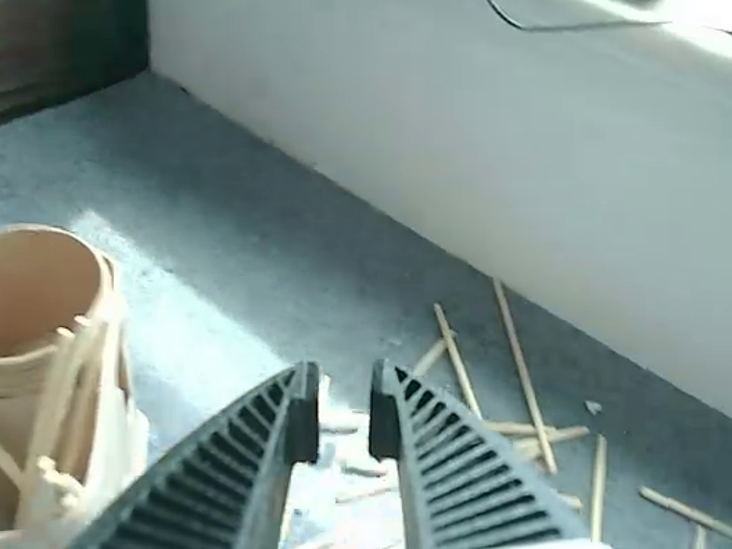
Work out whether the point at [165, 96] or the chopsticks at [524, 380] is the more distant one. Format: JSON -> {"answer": "point at [165, 96]"}
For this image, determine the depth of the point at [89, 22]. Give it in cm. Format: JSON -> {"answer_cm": 65.6}
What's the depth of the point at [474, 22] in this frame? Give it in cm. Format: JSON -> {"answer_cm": 45.0}
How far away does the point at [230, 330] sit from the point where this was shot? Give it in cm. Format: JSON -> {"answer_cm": 48.4}
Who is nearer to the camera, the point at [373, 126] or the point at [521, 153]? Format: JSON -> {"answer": "point at [521, 153]"}
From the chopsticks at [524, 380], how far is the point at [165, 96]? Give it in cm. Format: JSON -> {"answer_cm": 48.1}
